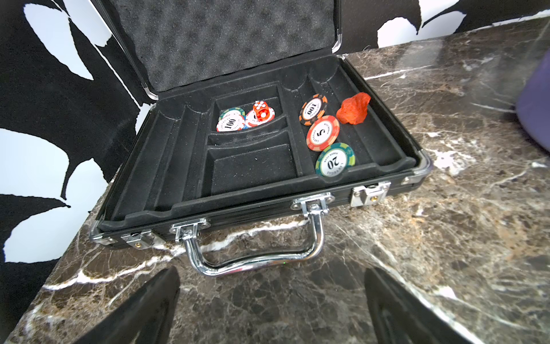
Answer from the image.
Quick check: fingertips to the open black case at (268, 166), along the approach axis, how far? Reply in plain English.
12.5 cm forward.
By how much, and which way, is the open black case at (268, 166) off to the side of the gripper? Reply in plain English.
0.2 cm left, approximately.
